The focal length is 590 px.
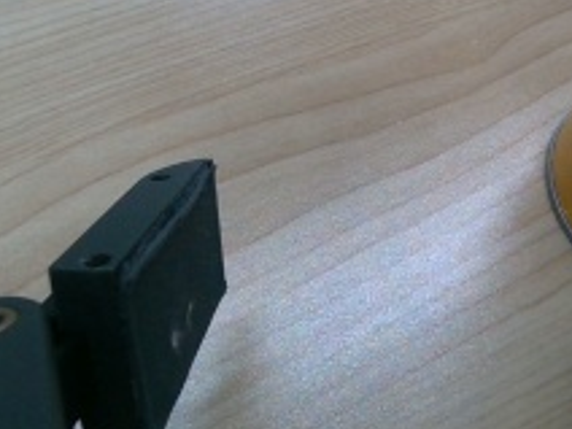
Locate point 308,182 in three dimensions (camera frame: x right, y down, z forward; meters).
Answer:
(0.006, -0.008, 0.148)

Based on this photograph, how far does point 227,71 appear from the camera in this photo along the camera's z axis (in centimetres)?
16.6

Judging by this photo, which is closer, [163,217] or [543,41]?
[163,217]

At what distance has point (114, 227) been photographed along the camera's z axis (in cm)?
8.4

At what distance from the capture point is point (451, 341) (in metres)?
0.126

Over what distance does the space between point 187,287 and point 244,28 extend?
0.338 feet

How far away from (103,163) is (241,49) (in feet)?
0.162

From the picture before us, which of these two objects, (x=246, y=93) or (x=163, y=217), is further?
(x=246, y=93)

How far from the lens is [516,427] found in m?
0.116

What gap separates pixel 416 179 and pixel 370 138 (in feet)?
0.055

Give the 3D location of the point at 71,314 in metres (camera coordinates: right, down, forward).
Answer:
(-0.026, 0.012, 0.076)

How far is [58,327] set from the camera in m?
0.078

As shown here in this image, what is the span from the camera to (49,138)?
0.158 m

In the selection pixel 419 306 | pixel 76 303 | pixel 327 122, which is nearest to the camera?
pixel 76 303

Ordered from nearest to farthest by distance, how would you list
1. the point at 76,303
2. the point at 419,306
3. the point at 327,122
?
the point at 76,303 → the point at 419,306 → the point at 327,122

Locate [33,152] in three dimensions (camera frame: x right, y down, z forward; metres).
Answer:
(-0.061, -0.015, 0.156)

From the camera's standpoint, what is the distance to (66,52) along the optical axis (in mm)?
172

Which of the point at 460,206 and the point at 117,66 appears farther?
the point at 117,66

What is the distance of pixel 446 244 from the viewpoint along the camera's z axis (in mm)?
137

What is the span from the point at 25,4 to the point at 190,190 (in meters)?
0.118

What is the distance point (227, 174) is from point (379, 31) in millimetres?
64

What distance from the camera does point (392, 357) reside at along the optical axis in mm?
125

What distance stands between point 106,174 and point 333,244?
59 millimetres
